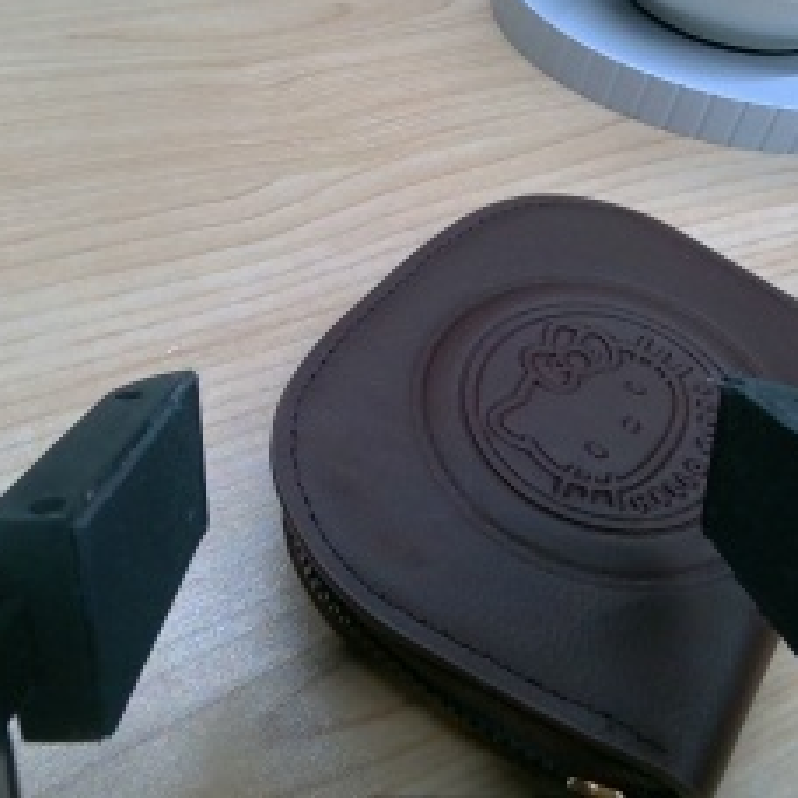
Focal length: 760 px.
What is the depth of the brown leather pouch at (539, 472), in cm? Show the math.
Actual size ≈ 7.0 cm
Edge pixels: (300, 374), (708, 542)
Size in pixels = √((708 − 300)² + (542 − 374)²) = 441 px
Distance = focal length × actual size / size in pixels = 760 × 7.0 / 441 = 12.1 cm
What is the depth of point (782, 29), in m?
0.25
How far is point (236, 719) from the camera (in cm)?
11.8
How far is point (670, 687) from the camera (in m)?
0.10
